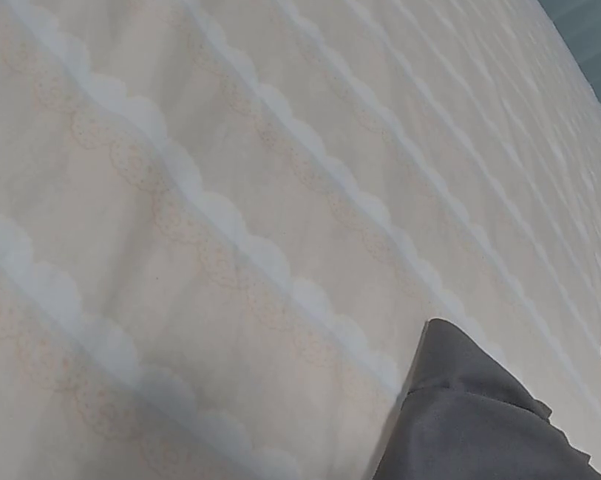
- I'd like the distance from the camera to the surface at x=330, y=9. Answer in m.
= 0.293
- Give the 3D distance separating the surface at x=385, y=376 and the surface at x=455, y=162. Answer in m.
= 0.200
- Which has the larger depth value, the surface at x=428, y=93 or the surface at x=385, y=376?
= surface at x=428, y=93
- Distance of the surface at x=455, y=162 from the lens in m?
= 0.309
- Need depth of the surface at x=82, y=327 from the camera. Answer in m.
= 0.137
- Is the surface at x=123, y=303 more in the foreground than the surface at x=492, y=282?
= yes
